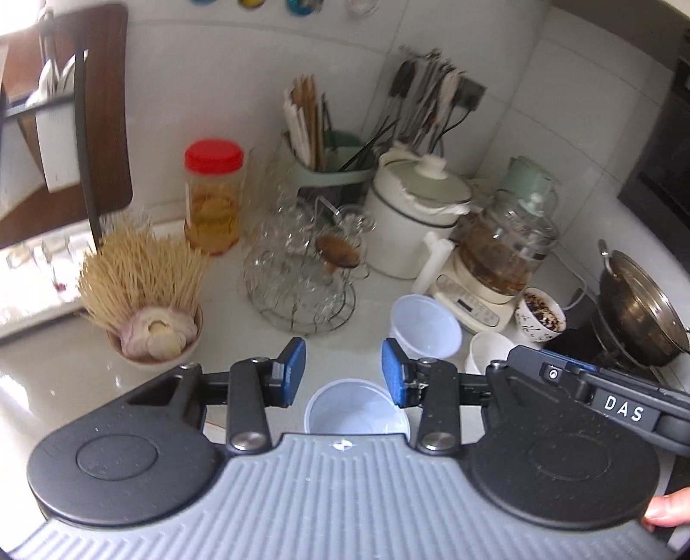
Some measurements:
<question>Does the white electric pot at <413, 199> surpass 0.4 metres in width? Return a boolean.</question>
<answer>false</answer>
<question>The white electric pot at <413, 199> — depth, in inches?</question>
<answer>about 19.5 inches</answer>
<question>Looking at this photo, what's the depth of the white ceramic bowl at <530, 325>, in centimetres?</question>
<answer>about 54.7 centimetres</answer>
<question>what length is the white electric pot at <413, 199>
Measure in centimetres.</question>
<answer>about 22.9 centimetres</answer>
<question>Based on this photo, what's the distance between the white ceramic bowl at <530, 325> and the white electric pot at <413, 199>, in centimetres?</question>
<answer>about 33.9 centimetres</answer>
